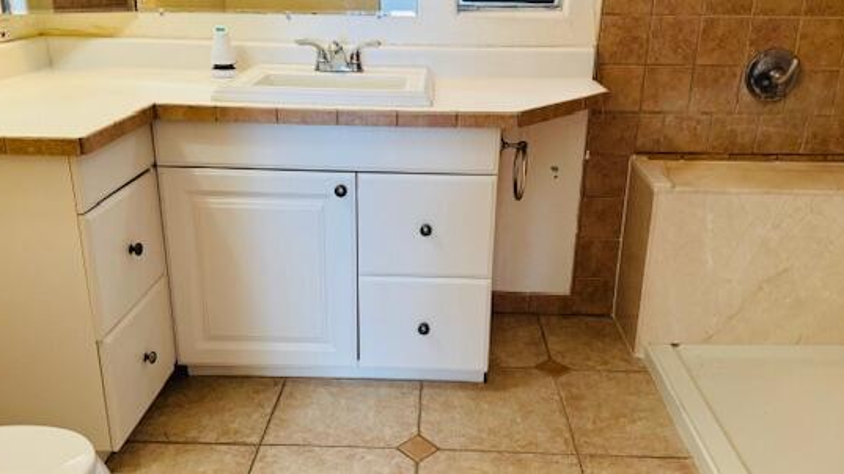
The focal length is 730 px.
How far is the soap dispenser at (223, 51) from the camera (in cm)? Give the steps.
Opposite edges: (223, 26), (223, 77)
Physical span ≈ 14.7 cm
Span in the image = 77 - 26 = 51 px
Distance = focal length × physical span / span in the image = 730 × 14.7 / 51 = 210.4 cm
